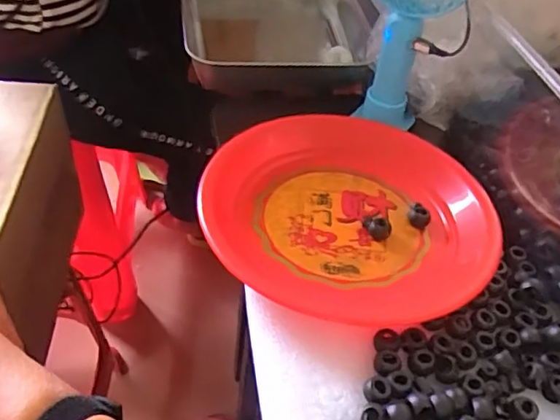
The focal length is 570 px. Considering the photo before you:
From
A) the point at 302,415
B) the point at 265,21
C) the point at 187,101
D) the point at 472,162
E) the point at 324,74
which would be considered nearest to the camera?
the point at 302,415

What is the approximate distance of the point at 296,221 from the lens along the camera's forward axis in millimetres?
460

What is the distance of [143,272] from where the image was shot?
1341 mm

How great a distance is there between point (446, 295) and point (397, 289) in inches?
1.45

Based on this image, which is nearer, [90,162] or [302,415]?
[302,415]

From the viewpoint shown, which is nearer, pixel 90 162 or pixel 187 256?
pixel 90 162

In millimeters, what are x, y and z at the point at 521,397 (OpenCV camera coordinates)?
(154, 120, 365)

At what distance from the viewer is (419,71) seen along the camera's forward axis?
0.54 metres

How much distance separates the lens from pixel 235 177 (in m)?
0.47

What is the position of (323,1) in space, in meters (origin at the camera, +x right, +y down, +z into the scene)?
(0.056, -0.269, 0.739)

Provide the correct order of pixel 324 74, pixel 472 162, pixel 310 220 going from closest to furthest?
pixel 310 220 → pixel 472 162 → pixel 324 74

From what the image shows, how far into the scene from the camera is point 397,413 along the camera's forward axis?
1.129ft

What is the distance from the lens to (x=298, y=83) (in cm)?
58.0

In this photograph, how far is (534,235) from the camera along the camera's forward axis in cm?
44.6

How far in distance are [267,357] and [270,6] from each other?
1.732 ft

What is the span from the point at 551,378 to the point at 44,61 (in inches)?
28.68

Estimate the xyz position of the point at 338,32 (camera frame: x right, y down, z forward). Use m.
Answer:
(0.080, -0.242, 0.783)

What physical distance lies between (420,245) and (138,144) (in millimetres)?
586

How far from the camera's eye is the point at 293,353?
38.1 cm

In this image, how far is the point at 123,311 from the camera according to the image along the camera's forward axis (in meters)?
1.20

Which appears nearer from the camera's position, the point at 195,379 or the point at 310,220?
the point at 310,220

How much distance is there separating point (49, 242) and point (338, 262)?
1.373ft

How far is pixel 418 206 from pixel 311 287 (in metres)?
0.13
